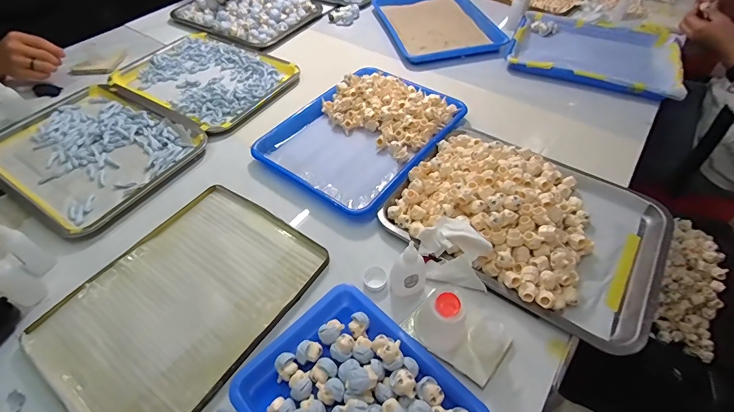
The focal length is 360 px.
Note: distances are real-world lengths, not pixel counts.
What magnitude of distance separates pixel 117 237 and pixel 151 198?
0.254ft

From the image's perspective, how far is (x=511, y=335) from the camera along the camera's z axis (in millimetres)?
411

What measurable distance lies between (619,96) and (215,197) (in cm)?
75.5

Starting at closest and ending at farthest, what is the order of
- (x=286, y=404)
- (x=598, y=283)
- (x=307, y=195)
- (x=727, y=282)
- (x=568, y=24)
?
(x=286, y=404) < (x=598, y=283) < (x=307, y=195) < (x=727, y=282) < (x=568, y=24)

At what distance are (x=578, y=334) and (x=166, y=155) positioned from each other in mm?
658

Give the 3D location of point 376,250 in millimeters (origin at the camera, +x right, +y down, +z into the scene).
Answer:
(13, 60, 481)

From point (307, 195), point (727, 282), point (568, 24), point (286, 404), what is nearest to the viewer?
point (286, 404)

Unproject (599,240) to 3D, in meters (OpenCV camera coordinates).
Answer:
(0.318, 0.048, 0.492)

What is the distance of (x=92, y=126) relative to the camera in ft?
2.145

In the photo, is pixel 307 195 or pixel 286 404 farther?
pixel 307 195

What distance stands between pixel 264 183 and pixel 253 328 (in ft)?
0.784

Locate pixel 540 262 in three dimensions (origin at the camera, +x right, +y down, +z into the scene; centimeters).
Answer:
(21.0, 6.8, 43.3)

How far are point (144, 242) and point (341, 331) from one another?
31.2 cm

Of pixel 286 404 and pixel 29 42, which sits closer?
pixel 286 404

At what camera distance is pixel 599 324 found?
41.6 cm

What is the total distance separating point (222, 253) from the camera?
48.4 cm

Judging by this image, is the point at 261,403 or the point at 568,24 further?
the point at 568,24

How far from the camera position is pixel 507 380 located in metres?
0.384

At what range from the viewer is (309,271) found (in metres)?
0.465

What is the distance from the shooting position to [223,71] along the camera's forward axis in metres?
0.775

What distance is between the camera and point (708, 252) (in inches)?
26.01

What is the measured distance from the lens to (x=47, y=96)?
28.23 inches

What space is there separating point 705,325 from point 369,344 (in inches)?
25.30
